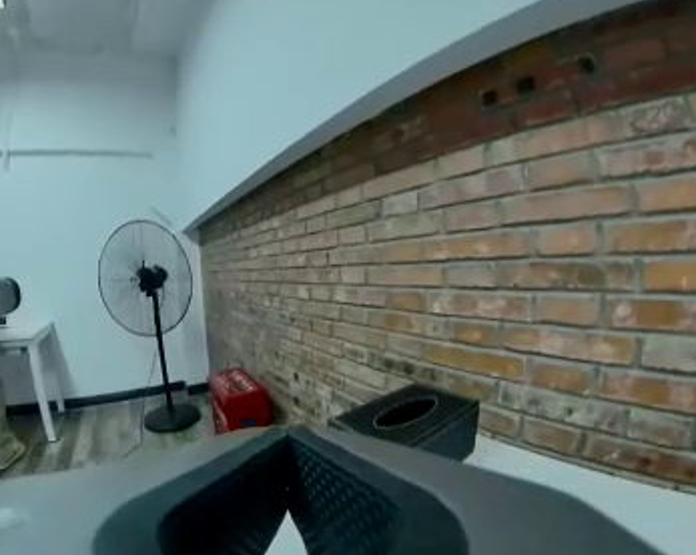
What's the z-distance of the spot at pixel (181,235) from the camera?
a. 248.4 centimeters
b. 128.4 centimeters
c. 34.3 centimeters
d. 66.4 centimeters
a
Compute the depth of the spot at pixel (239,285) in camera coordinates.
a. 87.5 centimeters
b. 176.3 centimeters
b
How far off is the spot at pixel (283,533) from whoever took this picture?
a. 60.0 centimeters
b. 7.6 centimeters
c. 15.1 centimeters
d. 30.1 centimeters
d
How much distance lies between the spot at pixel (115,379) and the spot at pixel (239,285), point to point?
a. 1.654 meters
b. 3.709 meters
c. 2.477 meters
a
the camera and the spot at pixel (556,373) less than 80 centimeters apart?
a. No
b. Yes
b
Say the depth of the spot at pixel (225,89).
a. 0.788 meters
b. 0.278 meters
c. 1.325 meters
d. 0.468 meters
c
